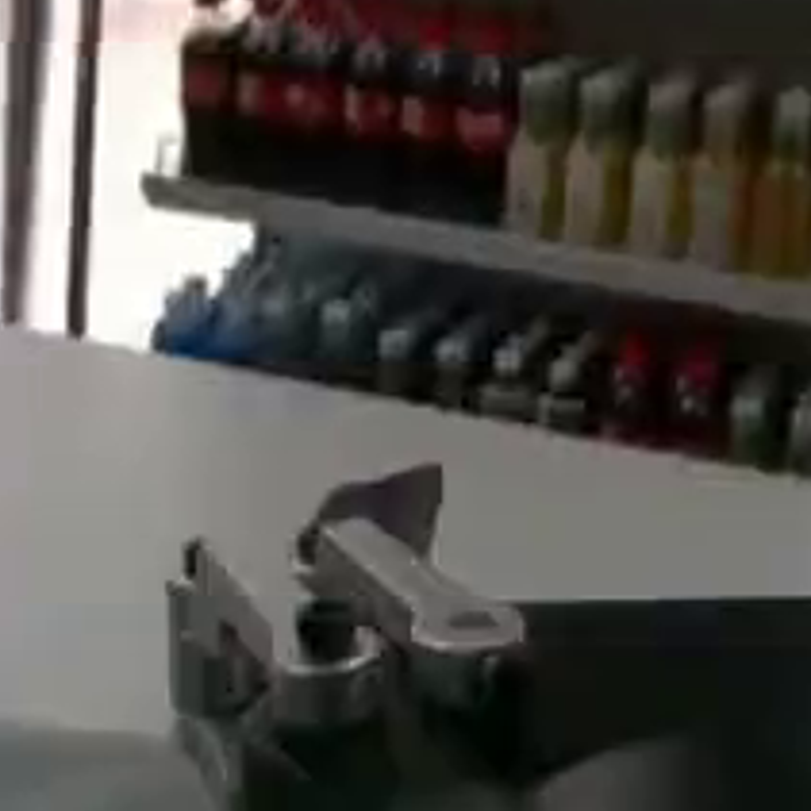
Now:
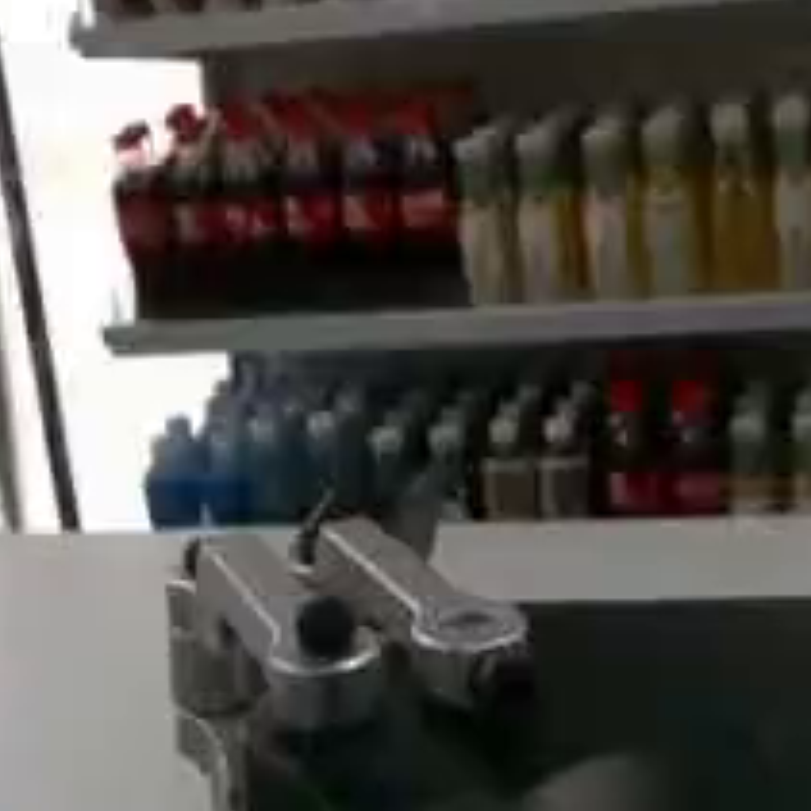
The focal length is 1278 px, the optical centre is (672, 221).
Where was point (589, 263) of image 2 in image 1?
[629, 217]
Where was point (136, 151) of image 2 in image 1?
[212, 12]
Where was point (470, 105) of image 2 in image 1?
[544, 39]
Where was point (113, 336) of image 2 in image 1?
[151, 183]
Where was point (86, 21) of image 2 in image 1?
out of view
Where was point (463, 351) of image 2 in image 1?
[486, 274]
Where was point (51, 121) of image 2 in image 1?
out of view
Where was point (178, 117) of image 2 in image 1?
out of view
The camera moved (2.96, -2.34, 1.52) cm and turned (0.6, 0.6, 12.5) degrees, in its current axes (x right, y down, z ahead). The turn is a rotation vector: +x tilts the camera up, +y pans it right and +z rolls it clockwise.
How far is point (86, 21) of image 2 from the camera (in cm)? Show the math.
In image 1: out of view, so can't triangulate
Estimated depth: about 155.3 cm
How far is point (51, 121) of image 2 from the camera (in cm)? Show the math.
In image 1: out of view, so can't triangulate
Estimated depth: about 221.3 cm
